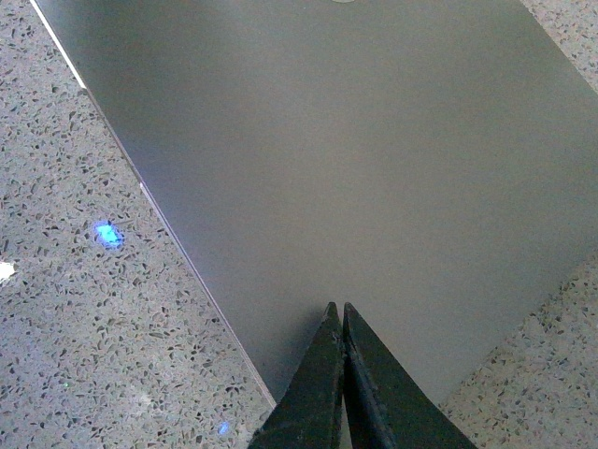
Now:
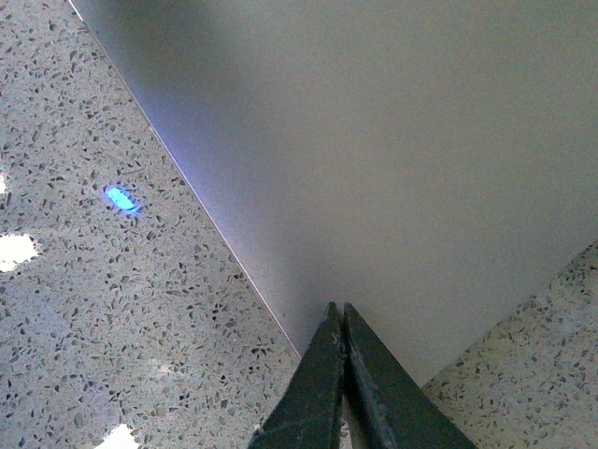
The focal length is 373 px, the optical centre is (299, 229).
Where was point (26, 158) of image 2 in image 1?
[24, 208]
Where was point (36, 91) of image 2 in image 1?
[37, 147]
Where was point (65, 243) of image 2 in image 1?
[57, 288]
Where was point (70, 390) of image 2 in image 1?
[55, 427]
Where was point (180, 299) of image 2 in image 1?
[162, 341]
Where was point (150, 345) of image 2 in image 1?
[132, 384]
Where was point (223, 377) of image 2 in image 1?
[199, 414]
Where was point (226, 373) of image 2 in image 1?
[202, 410]
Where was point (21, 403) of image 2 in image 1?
[7, 440]
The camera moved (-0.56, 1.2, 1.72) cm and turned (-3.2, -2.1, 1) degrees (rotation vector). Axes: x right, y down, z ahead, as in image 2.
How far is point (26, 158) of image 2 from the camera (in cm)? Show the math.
Same point in image 1: (24, 208)
Lens distortion: small
With the camera's turn undone = (24, 208) rotated by (3.2, 2.1, -1) degrees = (43, 192)
Disparity in y = 192 − 158 = 34 px
Pixels from centre = 192 − 229 = -37 px
Depth = (focal length × move down − pixels from centre × move ahead) / disparity = (373 × 1.2 − (-37) × 1.72) / 34 = (447.6 − (-63.64)) / 34 = 511.24 / 34 = 15.0 cm
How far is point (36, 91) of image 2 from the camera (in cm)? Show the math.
Same point in image 1: (37, 147)
Lens distortion: small
With the camera's turn undone = (37, 147) rotated by (3.2, 2.1, -1) degrees = (52, 132)
Disparity in y = 132 − 91 = 41 px
Pixels from centre = 132 − 229 = -97 px
Depth = (focal length × move down − pixels from centre × move ahead) / disparity = (373 × 1.2 − (-97) × 1.72) / 41 = (447.6 − (-166.84)) / 41 = 614.44 / 41 = 15.0 cm
